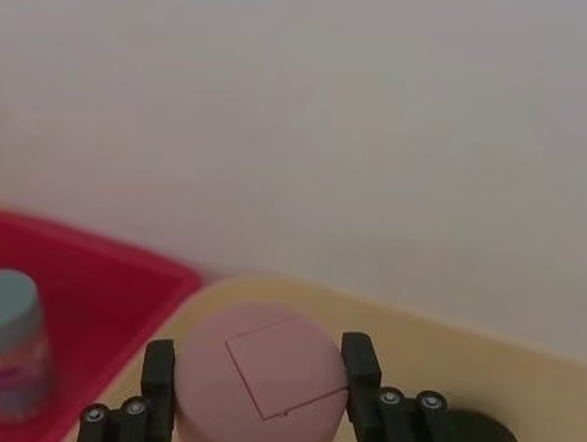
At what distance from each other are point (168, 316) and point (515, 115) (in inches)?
7.83

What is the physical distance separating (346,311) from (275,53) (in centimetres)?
14.7

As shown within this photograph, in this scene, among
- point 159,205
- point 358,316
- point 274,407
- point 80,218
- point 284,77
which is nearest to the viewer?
point 274,407

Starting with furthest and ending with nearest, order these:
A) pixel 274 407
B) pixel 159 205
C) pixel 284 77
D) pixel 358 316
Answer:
1. pixel 159 205
2. pixel 358 316
3. pixel 284 77
4. pixel 274 407

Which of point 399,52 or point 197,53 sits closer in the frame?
point 399,52

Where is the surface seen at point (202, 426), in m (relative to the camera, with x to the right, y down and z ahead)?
(-0.024, 0.055, 0.151)

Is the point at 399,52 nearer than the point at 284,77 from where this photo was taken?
Yes

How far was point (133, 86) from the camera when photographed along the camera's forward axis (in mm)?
322

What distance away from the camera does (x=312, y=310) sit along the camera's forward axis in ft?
1.12

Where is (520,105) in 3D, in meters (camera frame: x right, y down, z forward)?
(0.096, -0.049, 0.256)

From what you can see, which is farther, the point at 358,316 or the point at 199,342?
the point at 358,316

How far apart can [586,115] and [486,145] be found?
0.132 feet

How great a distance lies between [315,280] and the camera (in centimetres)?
34.3

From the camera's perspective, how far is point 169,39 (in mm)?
299

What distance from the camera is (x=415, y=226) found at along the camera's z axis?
30.4 centimetres

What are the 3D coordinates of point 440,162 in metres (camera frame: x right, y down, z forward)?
(0.069, -0.027, 0.281)

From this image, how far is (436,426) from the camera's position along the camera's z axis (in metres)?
0.15

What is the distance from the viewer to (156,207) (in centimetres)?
36.0

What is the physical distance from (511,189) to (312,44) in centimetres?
11.3

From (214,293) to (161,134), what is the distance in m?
0.10

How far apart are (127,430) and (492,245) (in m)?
0.21

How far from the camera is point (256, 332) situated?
0.560 ft

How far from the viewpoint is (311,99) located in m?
0.29
